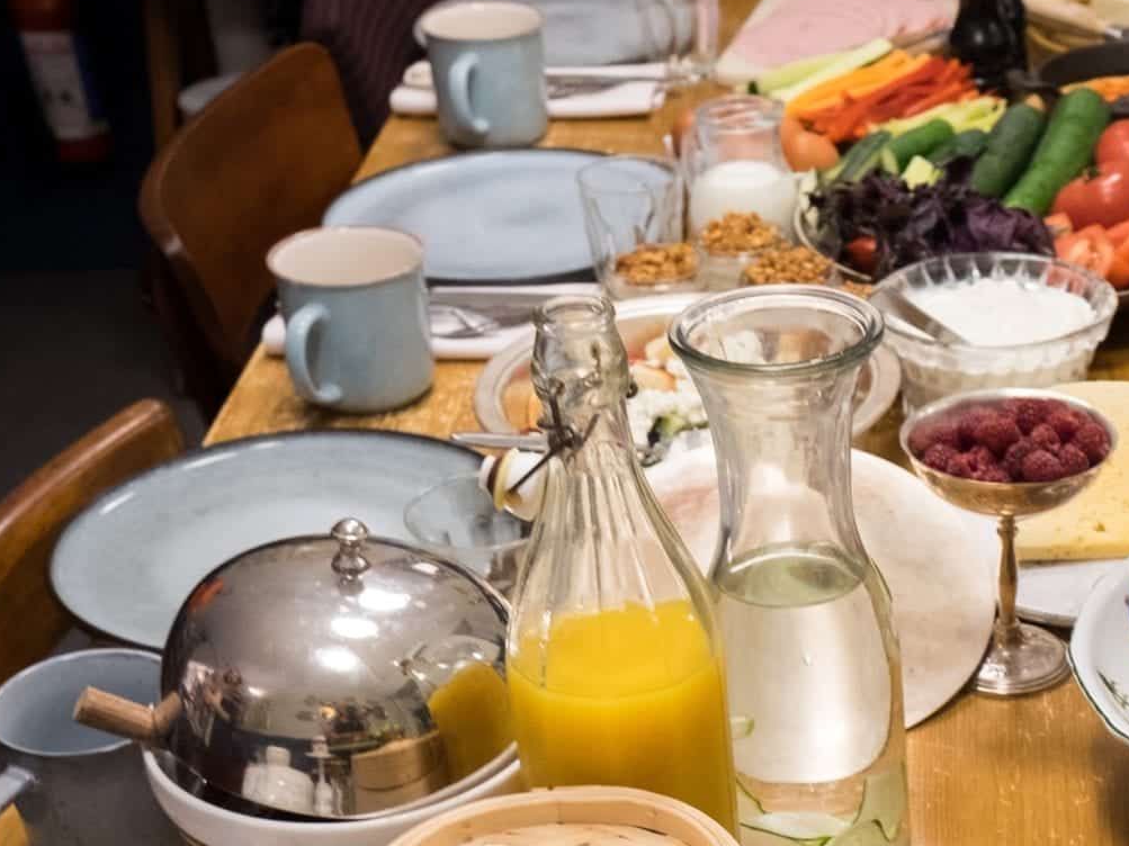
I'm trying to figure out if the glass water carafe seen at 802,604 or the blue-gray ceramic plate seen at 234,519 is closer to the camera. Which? glass water carafe
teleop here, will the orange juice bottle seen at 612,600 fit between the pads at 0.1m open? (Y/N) Y
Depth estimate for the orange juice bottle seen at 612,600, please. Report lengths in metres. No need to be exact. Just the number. 1.3
